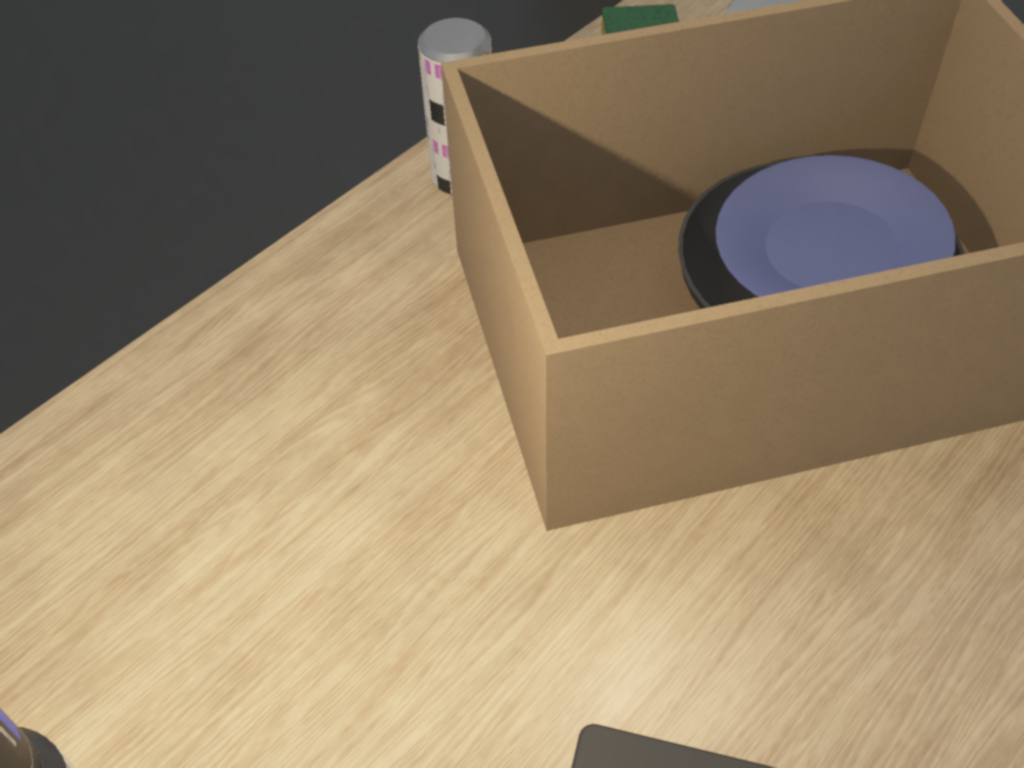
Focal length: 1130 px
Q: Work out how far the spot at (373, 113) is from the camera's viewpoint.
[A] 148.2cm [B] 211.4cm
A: B
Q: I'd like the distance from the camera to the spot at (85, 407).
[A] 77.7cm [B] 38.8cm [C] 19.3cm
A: A
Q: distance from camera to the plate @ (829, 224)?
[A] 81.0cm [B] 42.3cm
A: A
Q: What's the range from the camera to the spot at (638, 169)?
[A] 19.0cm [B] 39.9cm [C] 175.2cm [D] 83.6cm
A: D
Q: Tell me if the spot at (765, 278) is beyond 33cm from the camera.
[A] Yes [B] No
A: A
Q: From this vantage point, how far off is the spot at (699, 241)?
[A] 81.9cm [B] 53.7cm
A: A
